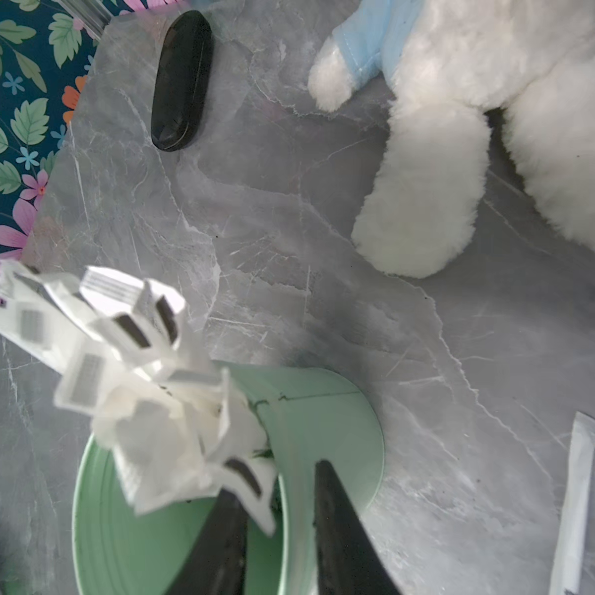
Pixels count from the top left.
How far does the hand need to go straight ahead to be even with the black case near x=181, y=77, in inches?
14.2 inches
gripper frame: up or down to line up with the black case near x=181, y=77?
up
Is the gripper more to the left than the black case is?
no
